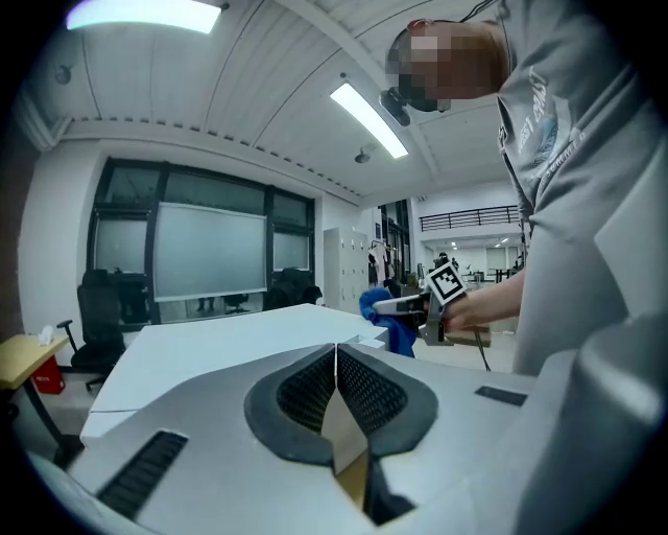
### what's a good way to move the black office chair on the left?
hold the backrest and roll it gently

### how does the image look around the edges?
dark and curved, like a fisheye lens

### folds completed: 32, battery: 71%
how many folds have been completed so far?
32 folds

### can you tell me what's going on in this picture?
a person in a grey top stands beside a white table in an office-like room, holding a gripper device with a square black and white marker near something blue.

### Please verify whether the lens is less than 1 foot from the white table located at (209, 345).
Yes.

